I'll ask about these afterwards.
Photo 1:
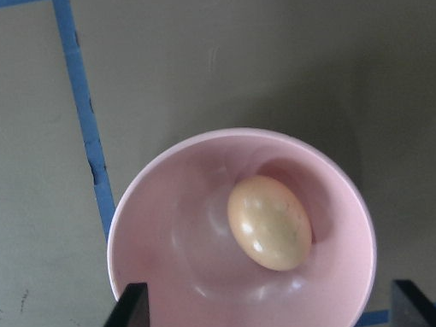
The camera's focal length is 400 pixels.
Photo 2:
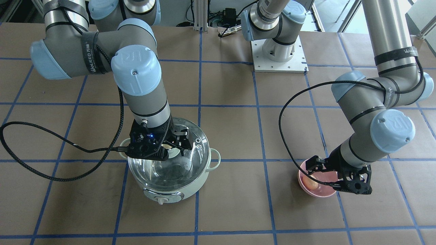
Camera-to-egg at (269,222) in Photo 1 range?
Approx. 21.3 centimetres.
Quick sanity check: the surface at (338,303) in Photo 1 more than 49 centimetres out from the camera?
No.
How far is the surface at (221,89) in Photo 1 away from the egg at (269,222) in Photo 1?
Approx. 8.4 centimetres.
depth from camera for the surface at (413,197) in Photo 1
Approx. 24.3 centimetres.
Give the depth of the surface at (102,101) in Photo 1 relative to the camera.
Approx. 24.0 centimetres.
